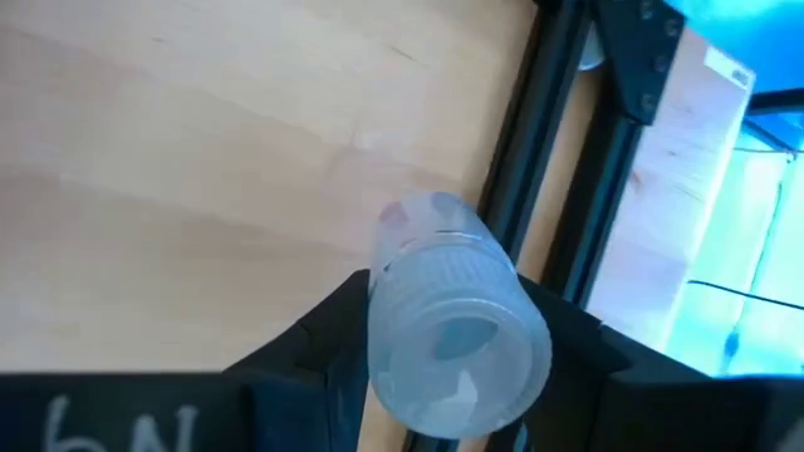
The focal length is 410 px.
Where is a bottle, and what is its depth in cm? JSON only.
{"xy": [459, 334], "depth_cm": 7.1}
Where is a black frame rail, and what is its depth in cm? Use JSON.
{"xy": [641, 25], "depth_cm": 19.8}
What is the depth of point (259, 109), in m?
0.170
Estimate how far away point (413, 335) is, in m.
0.070
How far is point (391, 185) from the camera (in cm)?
19.5
